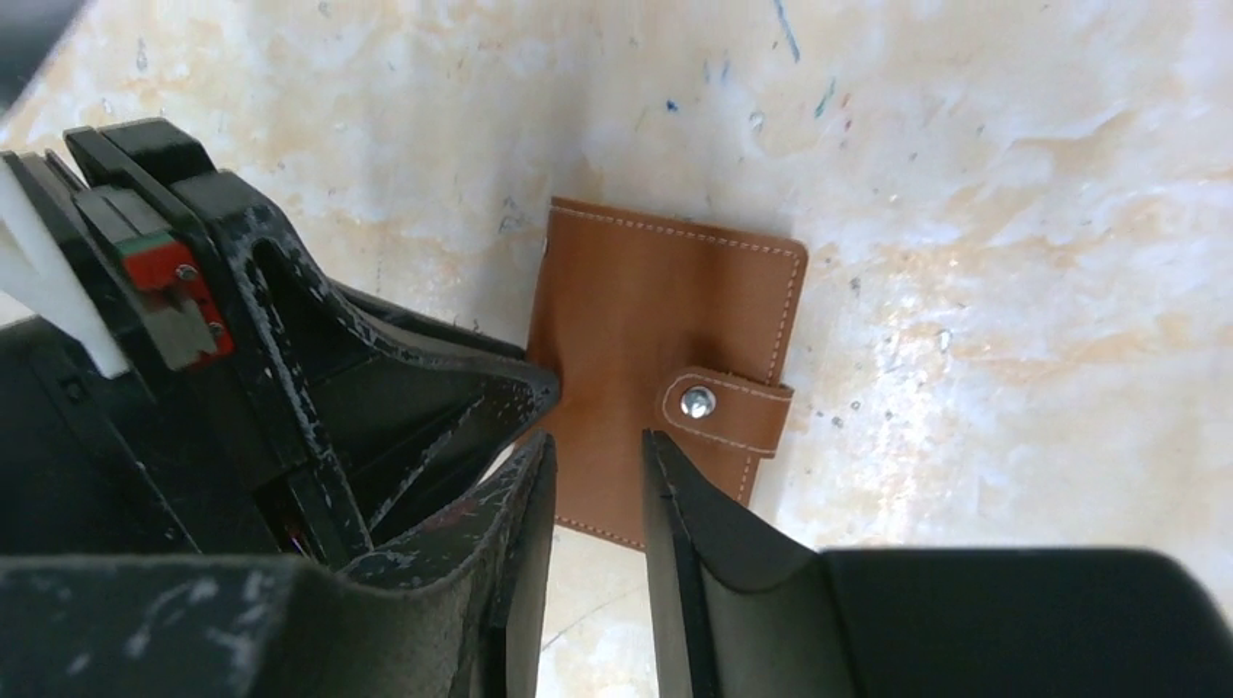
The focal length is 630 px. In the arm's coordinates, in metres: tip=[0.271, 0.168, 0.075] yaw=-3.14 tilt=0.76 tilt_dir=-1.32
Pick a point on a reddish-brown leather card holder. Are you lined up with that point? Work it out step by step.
Reddish-brown leather card holder: at (665, 294)
Where the gripper would land if lowered straight down: (640, 397)
Gap right in the picture ≈ 0.008 m
Gap up in the picture ≈ 0.033 m
Picture right, in the arm's axes = (cos(yaw), sin(yaw)) = (cos(-3.14), sin(-3.14)) = (-1.000, -0.002)
Picture up, in the arm's axes = (-sin(yaw), cos(yaw)) = (0.002, -1.000)
Move = gap right × picture right + gap up × picture up = 0.008 × (-1.000, -0.002) + 0.033 × (0.002, -1.000) = (-0.008, -0.033) m
New position = tip + move = (0.271, 0.168) + (-0.008, -0.033) = (0.263, 0.135) m
Distance to move = √((-0.008)² + (-0.033)²) = 0.034 m
Lined up (within 0.02 m)? 0.034 ≥ 0.02, so no
